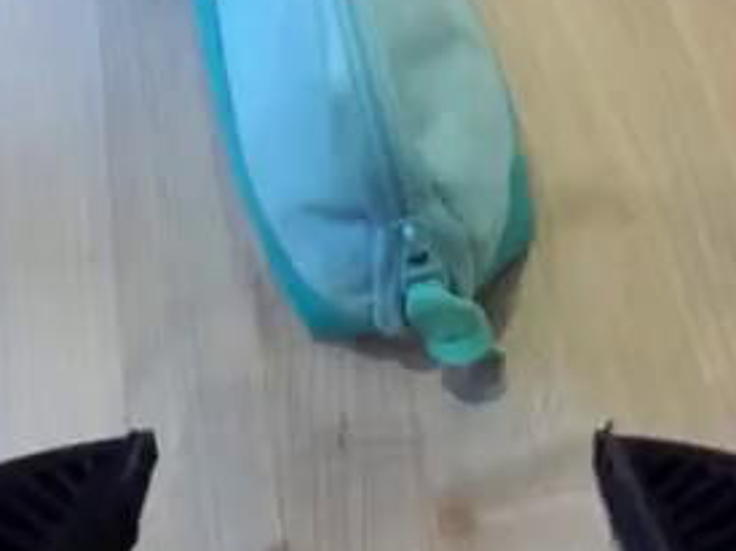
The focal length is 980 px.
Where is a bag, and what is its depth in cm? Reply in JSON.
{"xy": [351, 62], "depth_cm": 22.6}
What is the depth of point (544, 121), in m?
0.317
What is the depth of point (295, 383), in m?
0.303
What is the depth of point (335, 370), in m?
0.302
